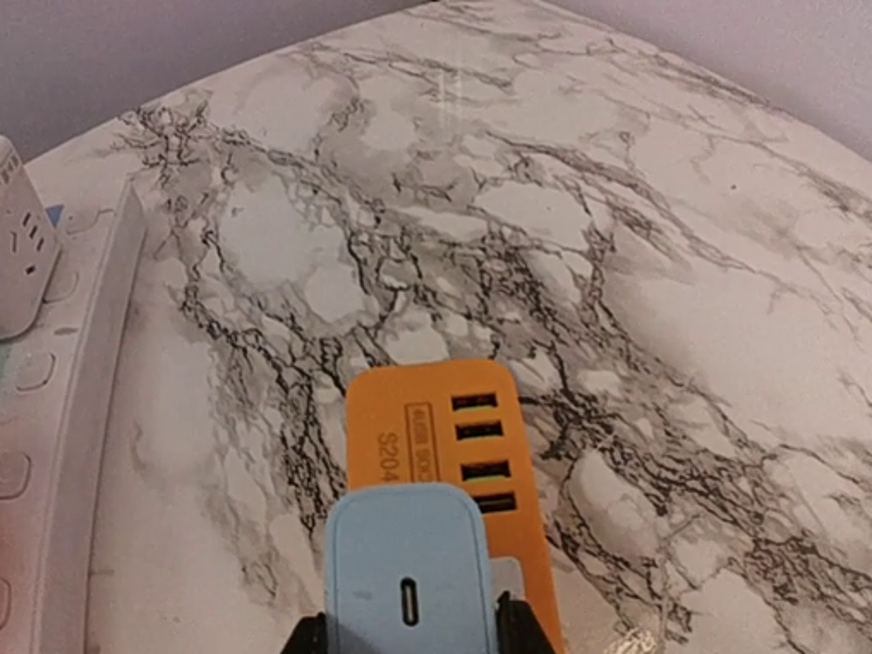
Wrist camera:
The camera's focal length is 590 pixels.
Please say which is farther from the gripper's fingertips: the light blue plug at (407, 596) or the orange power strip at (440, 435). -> orange power strip
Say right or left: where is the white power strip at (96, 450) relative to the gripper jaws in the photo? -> left
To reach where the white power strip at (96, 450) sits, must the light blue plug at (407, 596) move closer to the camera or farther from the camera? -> farther
